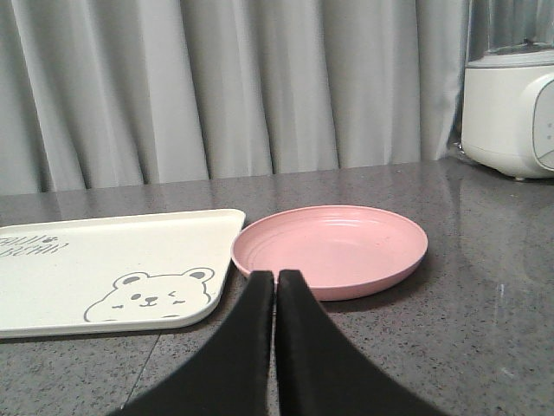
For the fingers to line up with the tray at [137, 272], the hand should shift 14.7 cm left.
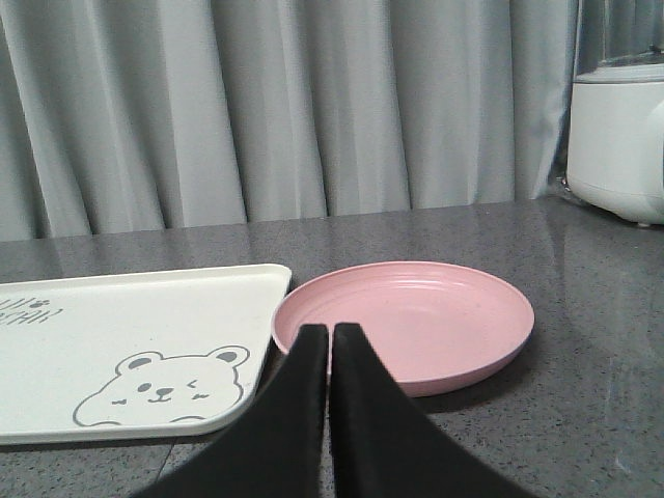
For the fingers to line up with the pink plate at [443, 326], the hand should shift 9.3 cm right.
